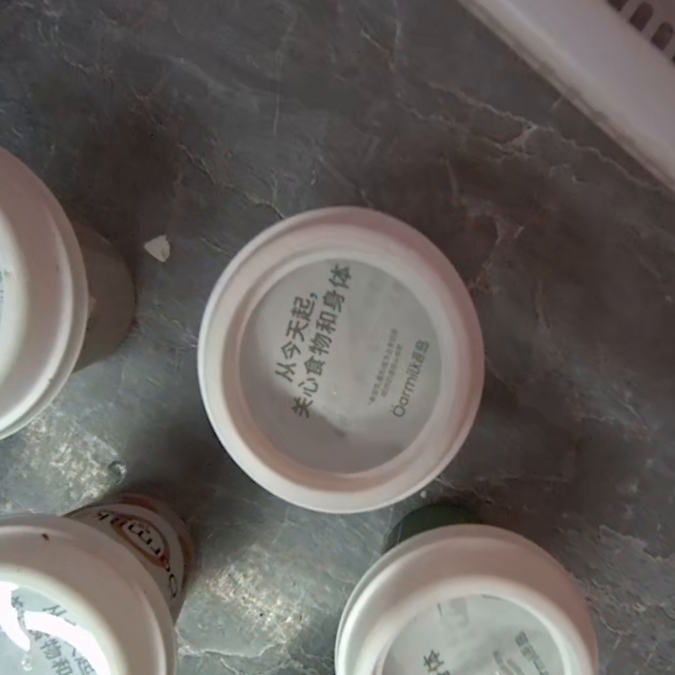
In the real world, how wide is the yogurt cup seen at column 342, row 329? Round it. -> I'd put it at 7 cm.
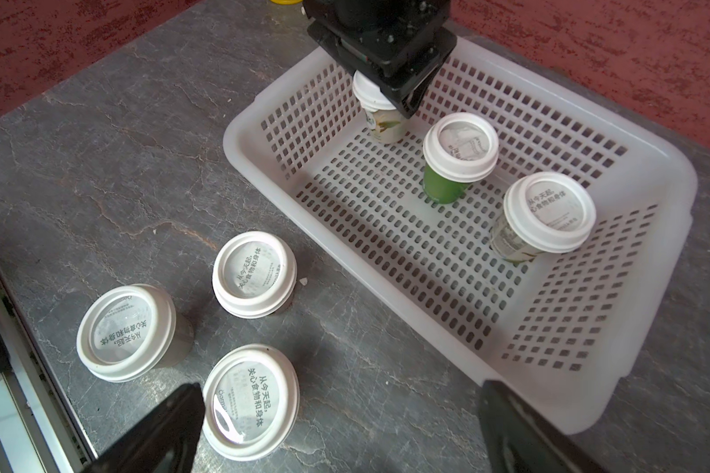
In the real world, how wide is the white perforated basket? Round it. -> I'd put it at 35 cm.
